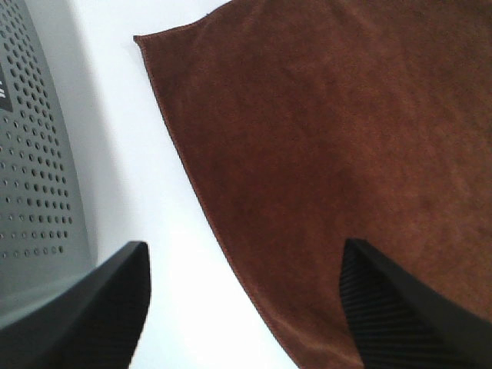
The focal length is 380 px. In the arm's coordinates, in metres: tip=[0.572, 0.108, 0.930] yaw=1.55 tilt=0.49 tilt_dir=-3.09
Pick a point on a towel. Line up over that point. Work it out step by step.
Towel: at (330, 154)
Where the gripper would land: (247, 234)
Error right in the picture ≈ 0.072 m
Error up in the picture ≈ 0.070 m
Picture right, in the arm's axes = (cos(yaw), sin(yaw)) = (cos(1.55), sin(1.55)) = (0.021, 1.000)
Picture up, in the arm's axes = (-sin(yaw), cos(yaw)) = (-1.000, 0.021)
Move = error right × picture right + error up × picture up = 0.072 × (0.021, 1.000) + 0.070 × (-1.000, 0.021) = (-0.068, 0.073) m
Target = tip + move = (0.572, 0.108) + (-0.068, 0.073) = (0.504, 0.181) m
Length of the move = √((-0.068)² + 0.073²) = 0.100 m
Lined up to begin with (within 0.02 m)? 0.100 ≥ 0.02, so no
